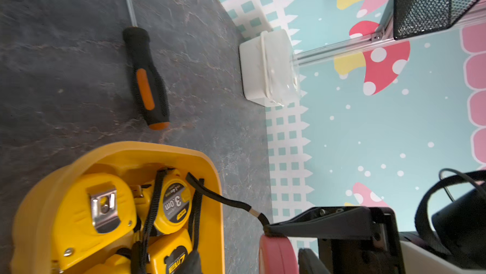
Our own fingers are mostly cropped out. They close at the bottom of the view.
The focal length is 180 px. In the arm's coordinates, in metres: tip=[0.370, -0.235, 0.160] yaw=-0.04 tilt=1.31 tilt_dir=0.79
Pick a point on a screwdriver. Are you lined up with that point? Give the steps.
Screwdriver: at (148, 87)
Going straight down, the gripper lands at: (100, 250)
Offset right in the image ~ 0.008 m
Offset up in the image ~ 0.141 m
Image right, in the arm's axes = (cos(yaw), sin(yaw)) = (cos(-0.04), sin(-0.04)) = (0.999, -0.040)
Image up, in the arm's axes = (-sin(yaw), cos(yaw)) = (0.040, 0.999)
Move = offset right * image right + offset up * image up = 0.008 * (0.999, -0.040) + 0.141 * (0.040, 0.999) = (0.014, 0.141) m
Target = tip + move = (0.370, -0.235) + (0.014, 0.141) = (0.384, -0.094) m
Distance to move = sqrt(0.014**2 + 0.141**2) = 0.142 m
Lined up (within 0.02 m)? 0.142 >= 0.02, so no
